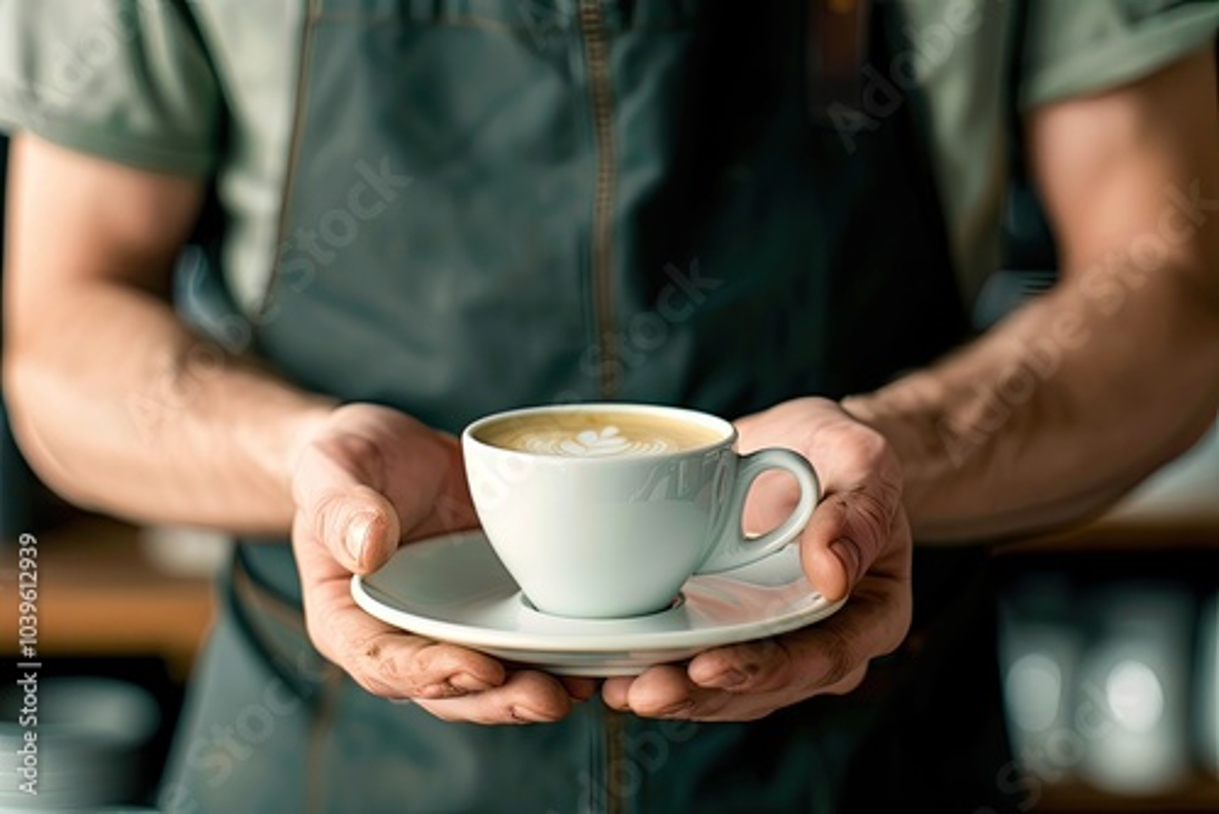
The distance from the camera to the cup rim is 33 in.
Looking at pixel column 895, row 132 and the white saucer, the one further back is pixel column 895, row 132.
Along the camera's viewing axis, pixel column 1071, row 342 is 39 in out.
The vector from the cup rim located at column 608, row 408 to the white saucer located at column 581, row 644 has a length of 5 in.
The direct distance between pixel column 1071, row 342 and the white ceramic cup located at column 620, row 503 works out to 11 in.
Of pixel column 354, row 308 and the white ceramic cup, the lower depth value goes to the white ceramic cup.
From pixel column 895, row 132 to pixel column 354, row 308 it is 9 in.
